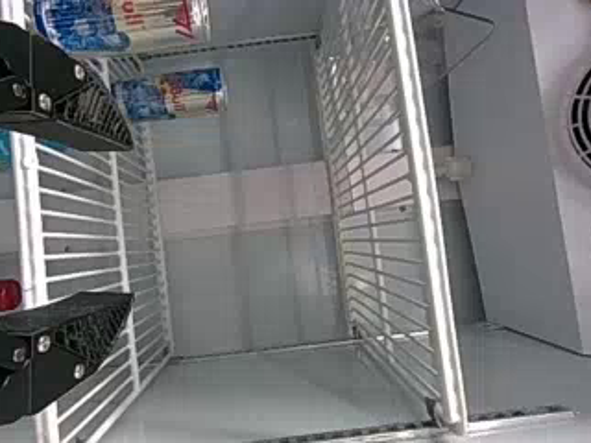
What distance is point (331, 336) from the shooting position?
2.045 ft

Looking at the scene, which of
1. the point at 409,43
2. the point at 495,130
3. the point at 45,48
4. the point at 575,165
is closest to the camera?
the point at 45,48

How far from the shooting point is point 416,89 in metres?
0.29

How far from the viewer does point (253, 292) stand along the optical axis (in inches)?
24.42

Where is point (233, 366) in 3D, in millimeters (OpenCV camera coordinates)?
(-84, 194, 531)

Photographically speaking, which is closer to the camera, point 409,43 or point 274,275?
point 409,43

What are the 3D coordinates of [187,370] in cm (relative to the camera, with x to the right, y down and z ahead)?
(-14.8, 20.3, 53.7)

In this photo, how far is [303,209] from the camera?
2.039ft

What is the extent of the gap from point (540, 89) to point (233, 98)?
40.9 centimetres

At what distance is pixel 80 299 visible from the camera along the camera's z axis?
152 mm

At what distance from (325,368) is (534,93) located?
1.299ft

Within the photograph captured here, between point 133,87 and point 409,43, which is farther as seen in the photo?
point 133,87

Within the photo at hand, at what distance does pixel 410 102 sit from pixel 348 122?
230 mm

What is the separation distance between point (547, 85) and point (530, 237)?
0.567 ft

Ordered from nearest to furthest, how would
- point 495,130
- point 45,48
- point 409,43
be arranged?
point 45,48 → point 409,43 → point 495,130

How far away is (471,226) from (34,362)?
24.05 inches

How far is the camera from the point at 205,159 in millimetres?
624

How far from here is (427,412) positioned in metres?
0.35

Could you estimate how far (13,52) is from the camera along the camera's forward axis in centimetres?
11.0

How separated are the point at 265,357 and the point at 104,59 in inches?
17.06

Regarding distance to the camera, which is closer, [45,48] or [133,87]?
[45,48]

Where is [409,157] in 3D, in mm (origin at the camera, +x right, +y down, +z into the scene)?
(80, -46, 294)

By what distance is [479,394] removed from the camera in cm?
37.4
